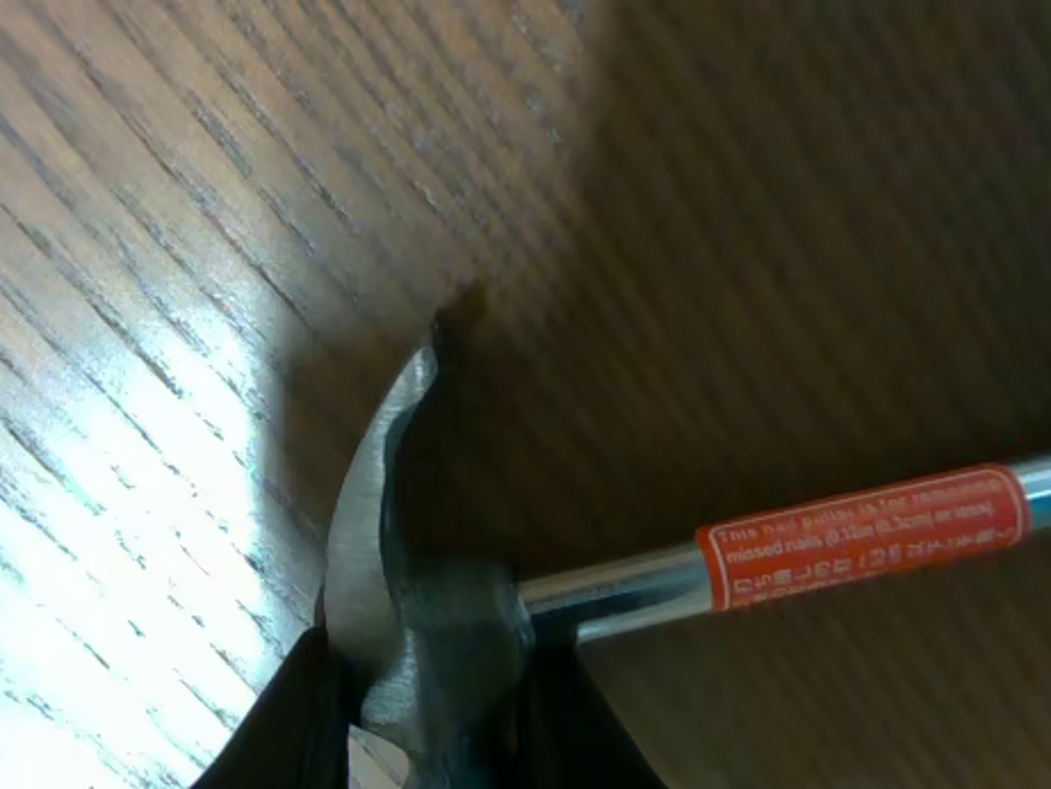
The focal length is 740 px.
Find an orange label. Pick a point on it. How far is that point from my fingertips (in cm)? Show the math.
Where the fingertips would meet: at (435, 673), depth: about 9.5 cm
Orange label: at (860, 541), depth: about 8.3 cm
Forward = object depth - fingertip depth = 8.3 - 9.5 = -1.2 cm
Right of the fingertips: about 4.8 cm
Down from the fingertips: about -1.9 cm
Total distance = sqrt(forward^2 + right^2 + down^2) = sqrt((-1.2)^2 + 4.8^2 + (-1.9)^2) = 5.3 cm
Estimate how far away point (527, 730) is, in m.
0.072
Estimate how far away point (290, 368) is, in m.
0.087
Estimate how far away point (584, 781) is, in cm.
6.0
